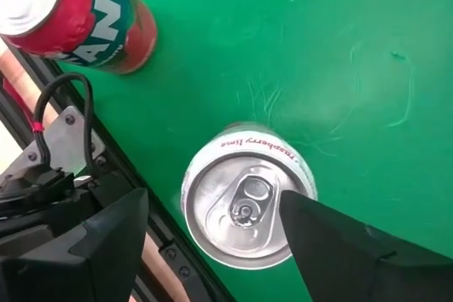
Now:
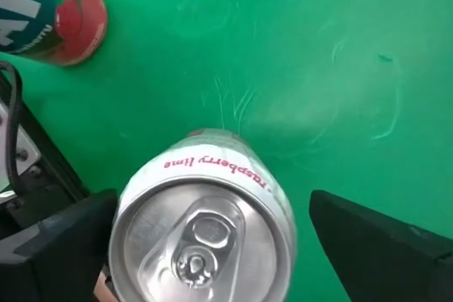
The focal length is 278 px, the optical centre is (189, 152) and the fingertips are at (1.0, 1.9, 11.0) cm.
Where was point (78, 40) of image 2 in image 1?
[138, 53]
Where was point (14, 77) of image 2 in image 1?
[86, 84]
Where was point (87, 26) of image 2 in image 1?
[144, 42]
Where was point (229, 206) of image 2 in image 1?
[268, 171]
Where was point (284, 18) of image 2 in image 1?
[307, 26]
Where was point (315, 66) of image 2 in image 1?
[334, 66]
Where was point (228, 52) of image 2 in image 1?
[258, 57]
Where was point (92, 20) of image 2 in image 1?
[147, 37]
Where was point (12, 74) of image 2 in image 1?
[85, 82]
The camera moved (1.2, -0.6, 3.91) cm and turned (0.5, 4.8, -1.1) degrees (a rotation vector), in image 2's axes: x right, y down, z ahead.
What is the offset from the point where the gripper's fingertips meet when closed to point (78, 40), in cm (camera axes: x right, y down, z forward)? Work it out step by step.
In image 1: (138, 53)
Lens distortion: small
Without the rotation = (138, 53) rotated by (-0.5, -4.8, 1.1) degrees = (116, 53)
Shift in x = 116 - 78 = 38 px
Pixels from centre = 116 - 189 = -73 px
Depth = (focal length · move right - pixels from centre · move ahead) / shift = (278 · 1.2 - (-73) · 3.91) / 38 = (333.6 - (-285.43)) / 38 = 619.03 / 38 = 16.3 cm
Right of the camera = (x - centre x) · depth / focal length = (78 - 189) · 16.3 / 278 = -6.5 cm
Down from the camera = (y - centre y) · depth / focal length = (40 - 152) · 16.3 / 278 = -6.6 cm
From the fingertips = (right, down, depth) - fingertips = (-6.5, -6.6, 16.3) - (1.0, 1.9, 11.0) = (-7.5, -8.5, 5.3) cm
Between the fingers? no
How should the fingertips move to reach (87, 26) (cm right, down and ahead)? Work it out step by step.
In image 1: (144, 42)
Lens distortion: small
Without the rotation = (144, 42) rotated by (-0.5, -4.8, 1.1) degrees = (122, 42)
Shift in x = 122 - 87 = 35 px
Pixels from centre = 122 - 189 = -67 px
Depth = (focal length · move right - pixels from centre · move ahead) / shift = (278 · 1.2 - (-67) · 3.91) / 35 = (333.6 - (-261.97)) / 35 = 595.57 / 35 = 17.0 cm
Right of the camera = (x - centre x) · depth / focal length = (87 - 189) · 17.0 / 278 = -6.2 cm
Down from the camera = (y - centre y) · depth / focal length = (26 - 152) · 17.0 / 278 = -7.7 cm
From the fingertips = (right, down, depth) - fingertips = (-6.2, -7.7, 17.0) - (1.0, 1.9, 11.0) = (-7.2, -9.6, 6.0) cm
Between the fingers? no
